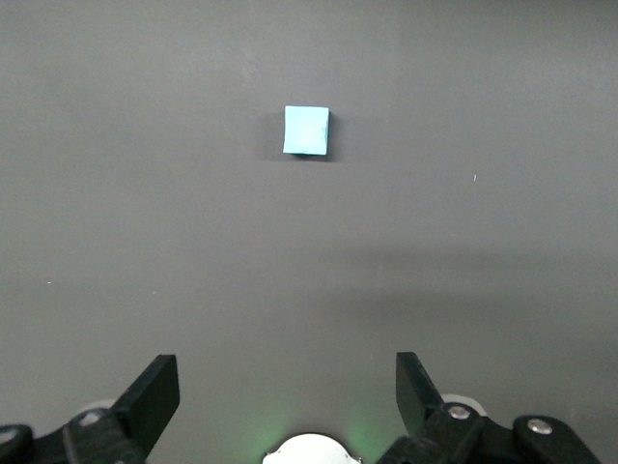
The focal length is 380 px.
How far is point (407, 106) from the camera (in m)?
0.54
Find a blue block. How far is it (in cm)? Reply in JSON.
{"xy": [306, 130], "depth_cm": 50.0}
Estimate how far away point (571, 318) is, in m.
0.60
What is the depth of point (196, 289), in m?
0.62
